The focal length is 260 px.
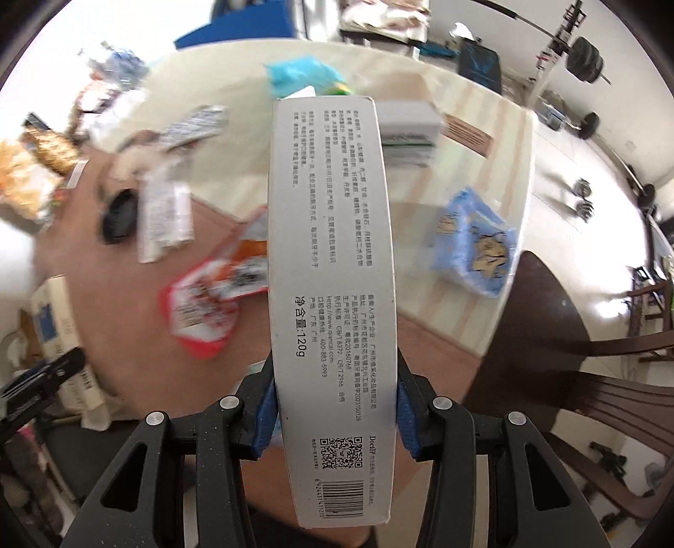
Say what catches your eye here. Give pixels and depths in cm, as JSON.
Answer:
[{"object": "long white box", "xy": [333, 295], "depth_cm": 9.0}]

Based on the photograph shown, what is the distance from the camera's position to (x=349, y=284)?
0.091m

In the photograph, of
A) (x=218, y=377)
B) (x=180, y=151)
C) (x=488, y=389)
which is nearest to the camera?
(x=218, y=377)

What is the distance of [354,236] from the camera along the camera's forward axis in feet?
0.298

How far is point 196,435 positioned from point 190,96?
18.82 inches

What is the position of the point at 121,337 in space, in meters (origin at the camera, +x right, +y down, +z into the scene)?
(-0.252, 0.061, 0.229)

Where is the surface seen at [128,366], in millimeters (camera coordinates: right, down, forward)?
(-237, 93, 221)

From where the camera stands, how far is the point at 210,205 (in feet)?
0.818

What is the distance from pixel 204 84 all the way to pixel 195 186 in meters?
0.245

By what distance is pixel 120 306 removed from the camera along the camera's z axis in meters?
0.236

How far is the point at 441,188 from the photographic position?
245 millimetres

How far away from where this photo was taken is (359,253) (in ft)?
0.298

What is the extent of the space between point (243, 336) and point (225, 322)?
2.3 cm

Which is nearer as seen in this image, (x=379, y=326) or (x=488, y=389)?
(x=379, y=326)

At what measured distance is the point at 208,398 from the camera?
20.9 centimetres

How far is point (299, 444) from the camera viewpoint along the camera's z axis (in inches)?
3.52

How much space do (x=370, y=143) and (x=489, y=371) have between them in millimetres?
609

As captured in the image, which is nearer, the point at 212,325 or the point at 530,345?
the point at 212,325
